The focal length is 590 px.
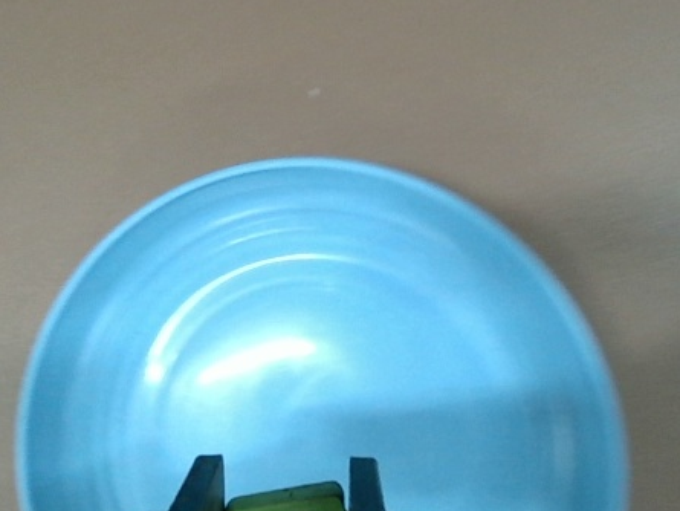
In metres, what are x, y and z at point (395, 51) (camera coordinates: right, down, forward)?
(0.020, -0.073, 0.217)

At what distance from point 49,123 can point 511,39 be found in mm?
176

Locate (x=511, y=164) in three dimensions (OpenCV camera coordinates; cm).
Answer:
(5.9, -3.1, 21.0)

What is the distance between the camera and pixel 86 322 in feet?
0.660

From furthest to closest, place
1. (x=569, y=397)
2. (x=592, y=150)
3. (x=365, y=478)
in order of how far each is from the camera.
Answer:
1. (x=592, y=150)
2. (x=569, y=397)
3. (x=365, y=478)

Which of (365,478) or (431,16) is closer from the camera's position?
(365,478)

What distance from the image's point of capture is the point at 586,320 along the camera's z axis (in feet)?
0.671

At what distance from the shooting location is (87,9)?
23.2 centimetres

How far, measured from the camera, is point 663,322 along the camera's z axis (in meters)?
0.202

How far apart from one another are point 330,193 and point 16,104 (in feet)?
0.451

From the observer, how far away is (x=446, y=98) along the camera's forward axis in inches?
8.42

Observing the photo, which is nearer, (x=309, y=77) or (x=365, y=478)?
(x=365, y=478)

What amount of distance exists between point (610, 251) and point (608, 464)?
0.231 feet

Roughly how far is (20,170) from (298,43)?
12.0 centimetres

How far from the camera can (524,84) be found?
0.211 meters

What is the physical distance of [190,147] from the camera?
0.733ft

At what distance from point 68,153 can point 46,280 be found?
5.0 cm

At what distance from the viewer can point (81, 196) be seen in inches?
8.95

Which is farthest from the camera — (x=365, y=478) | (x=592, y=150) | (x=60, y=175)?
(x=60, y=175)

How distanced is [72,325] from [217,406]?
57 mm

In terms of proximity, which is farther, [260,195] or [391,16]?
[391,16]

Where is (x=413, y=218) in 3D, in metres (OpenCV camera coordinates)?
(0.023, -0.012, 0.192)

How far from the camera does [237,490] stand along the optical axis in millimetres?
204
